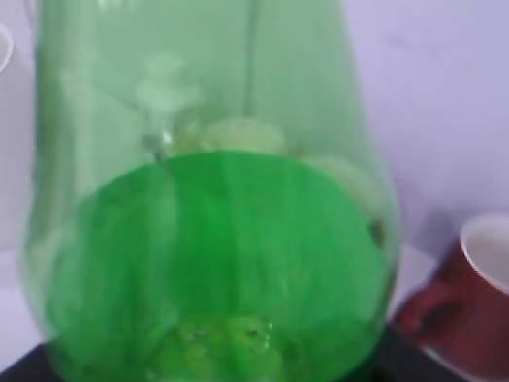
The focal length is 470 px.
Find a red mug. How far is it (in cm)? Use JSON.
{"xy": [472, 315], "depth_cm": 30.6}
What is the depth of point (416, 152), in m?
0.398
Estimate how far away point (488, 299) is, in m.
0.293
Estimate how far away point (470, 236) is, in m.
0.327
